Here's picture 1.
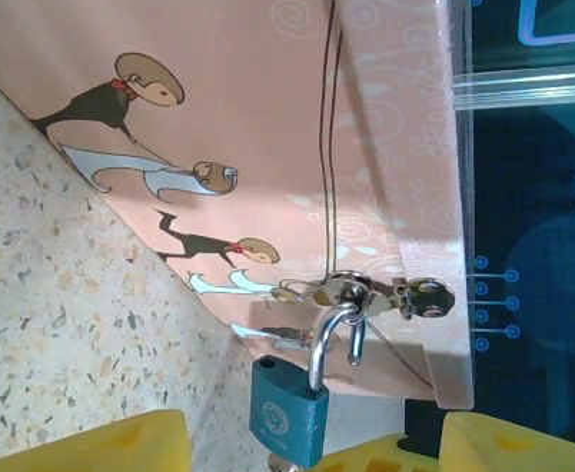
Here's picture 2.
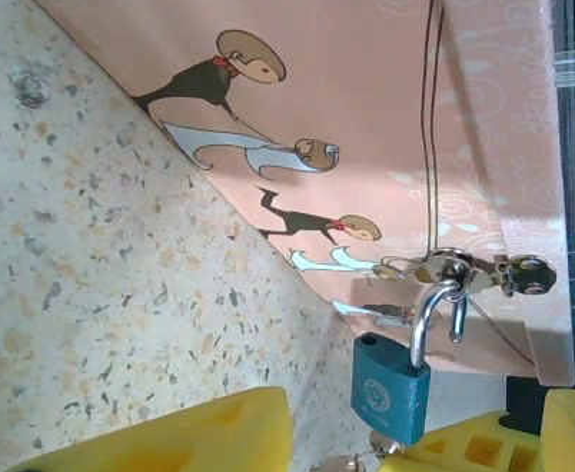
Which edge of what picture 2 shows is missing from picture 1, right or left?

left

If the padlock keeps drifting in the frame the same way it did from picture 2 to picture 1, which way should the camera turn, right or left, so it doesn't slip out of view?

left

